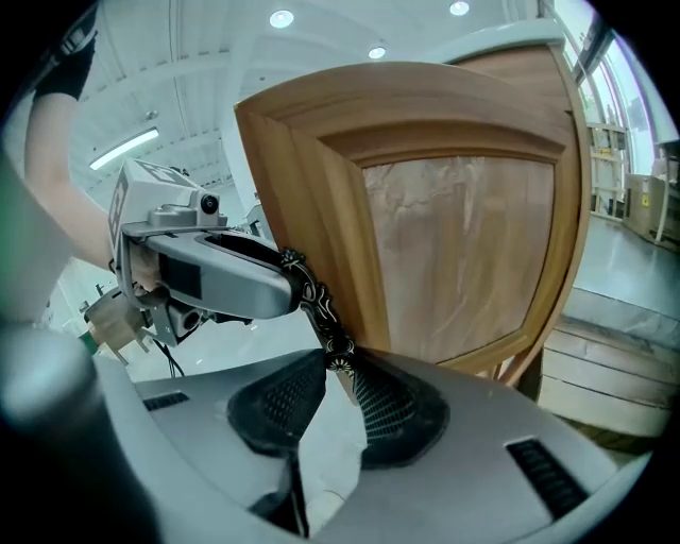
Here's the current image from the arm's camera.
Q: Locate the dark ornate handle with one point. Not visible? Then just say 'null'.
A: <313, 302>
